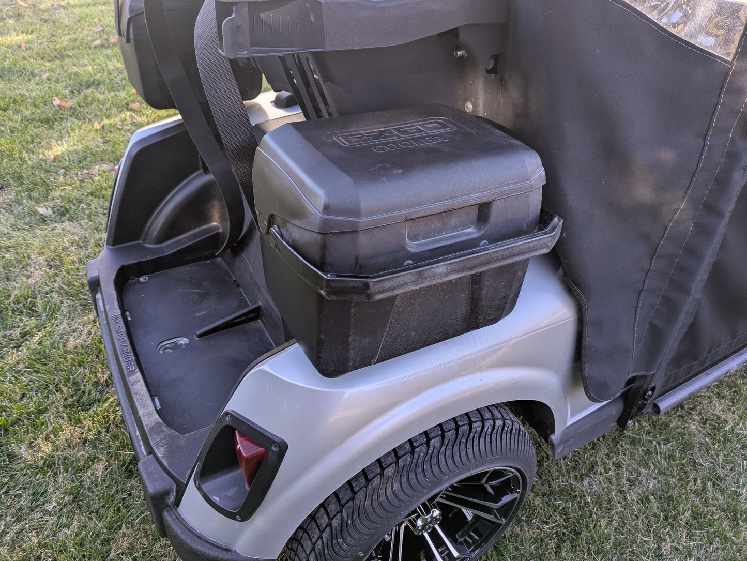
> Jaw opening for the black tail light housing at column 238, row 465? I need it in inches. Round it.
4
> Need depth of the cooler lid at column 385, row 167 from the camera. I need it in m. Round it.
1.03
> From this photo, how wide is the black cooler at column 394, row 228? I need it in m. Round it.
0.37
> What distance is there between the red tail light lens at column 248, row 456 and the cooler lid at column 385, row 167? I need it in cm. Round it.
44
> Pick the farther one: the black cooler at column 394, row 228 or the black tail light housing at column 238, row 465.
black tail light housing
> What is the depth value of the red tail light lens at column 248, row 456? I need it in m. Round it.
1.11
